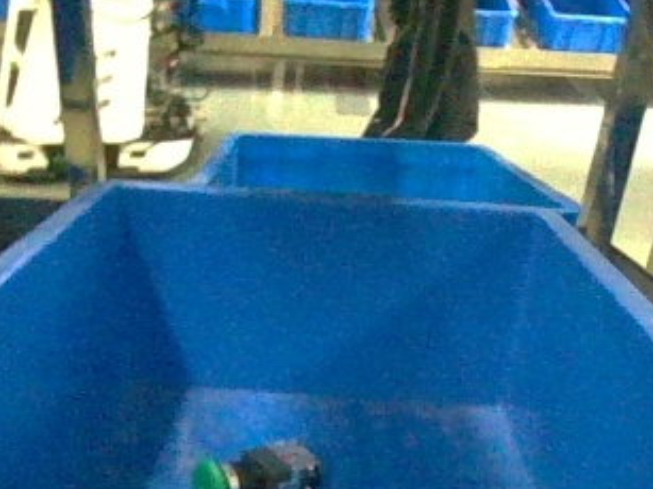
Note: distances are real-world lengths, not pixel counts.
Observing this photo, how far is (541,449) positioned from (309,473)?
0.161 meters

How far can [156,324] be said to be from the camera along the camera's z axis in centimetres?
67.9

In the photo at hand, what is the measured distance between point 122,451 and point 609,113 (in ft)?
2.355

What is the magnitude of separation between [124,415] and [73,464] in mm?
102

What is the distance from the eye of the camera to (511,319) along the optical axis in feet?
2.189

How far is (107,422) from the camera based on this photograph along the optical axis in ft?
1.984

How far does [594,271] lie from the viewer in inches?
20.26

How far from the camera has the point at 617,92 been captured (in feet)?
3.338

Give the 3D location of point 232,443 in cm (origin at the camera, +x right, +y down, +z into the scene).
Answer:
(-6.9, 14.5, 61.0)

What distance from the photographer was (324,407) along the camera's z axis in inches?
26.54

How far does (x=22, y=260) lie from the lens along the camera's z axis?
45.7 centimetres

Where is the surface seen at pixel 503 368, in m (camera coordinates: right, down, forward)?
(0.142, 0.101, 0.679)

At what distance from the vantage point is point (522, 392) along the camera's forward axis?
2.076 ft

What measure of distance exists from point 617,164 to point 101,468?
74.4 cm

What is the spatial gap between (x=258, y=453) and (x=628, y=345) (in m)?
0.241

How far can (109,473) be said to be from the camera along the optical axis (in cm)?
56.0

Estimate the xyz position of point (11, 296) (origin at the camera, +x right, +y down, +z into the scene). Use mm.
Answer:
(-160, 27, 433)
